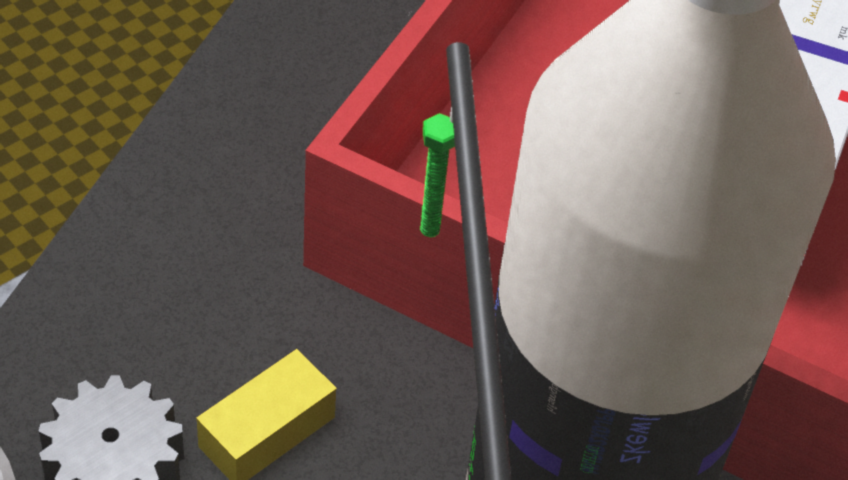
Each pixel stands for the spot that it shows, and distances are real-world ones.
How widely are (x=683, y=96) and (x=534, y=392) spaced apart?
0.131 metres

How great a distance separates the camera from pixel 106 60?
204.7 cm

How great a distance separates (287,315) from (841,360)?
23.1 centimetres

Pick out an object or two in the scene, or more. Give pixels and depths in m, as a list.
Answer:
- gear (112, 435): 0.684 m

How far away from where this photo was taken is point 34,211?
74.99 inches

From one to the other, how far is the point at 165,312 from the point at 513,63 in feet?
0.690

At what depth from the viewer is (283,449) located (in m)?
0.697

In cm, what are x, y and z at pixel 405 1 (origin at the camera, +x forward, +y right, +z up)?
(86.1, -0.9, 11.5)

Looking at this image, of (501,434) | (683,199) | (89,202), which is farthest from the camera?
(89,202)

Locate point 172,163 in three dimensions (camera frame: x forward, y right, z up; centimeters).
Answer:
(78.8, -11.1, 3.4)

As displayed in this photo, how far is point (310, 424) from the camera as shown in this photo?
70.0 centimetres

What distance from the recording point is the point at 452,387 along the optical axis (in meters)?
0.725

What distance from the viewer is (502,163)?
0.797 m

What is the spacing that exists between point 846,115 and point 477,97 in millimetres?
189

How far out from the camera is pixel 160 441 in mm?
677

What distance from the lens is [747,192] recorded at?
472mm

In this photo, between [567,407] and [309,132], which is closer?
[567,407]

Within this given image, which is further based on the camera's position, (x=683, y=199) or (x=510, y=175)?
(x=510, y=175)
